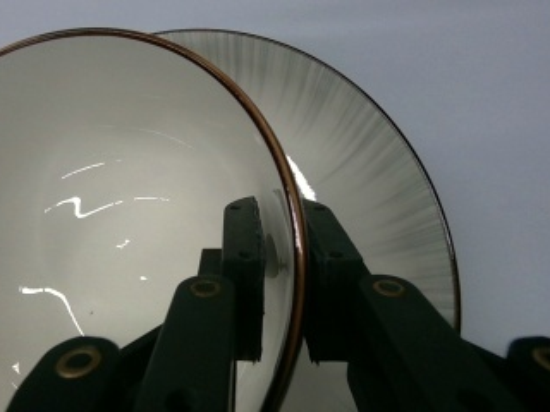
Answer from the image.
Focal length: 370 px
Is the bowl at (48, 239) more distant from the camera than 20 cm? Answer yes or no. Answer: no
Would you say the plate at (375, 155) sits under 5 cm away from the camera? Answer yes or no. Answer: no
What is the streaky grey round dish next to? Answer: It is next to, and partly behind, the shiny pale dish with the brown rim.
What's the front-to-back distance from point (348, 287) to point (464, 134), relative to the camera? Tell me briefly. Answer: From the camera, point (464, 134) is more distant than point (348, 287) by 6.9 cm.
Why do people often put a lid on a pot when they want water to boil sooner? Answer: A lid traps heat and steam, so the water warms up faster.
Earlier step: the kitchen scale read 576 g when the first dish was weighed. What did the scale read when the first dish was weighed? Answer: The scale read 576 g.
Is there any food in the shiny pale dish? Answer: No, none is visible.
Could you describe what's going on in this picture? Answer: A dark gripper with two jaws is closed around the rim of a shiny, pale round dish with a brown edge. Behind it is another round dish with grey streaks radiating toward its rim. The background is a plain, pale bluish-grey surface.
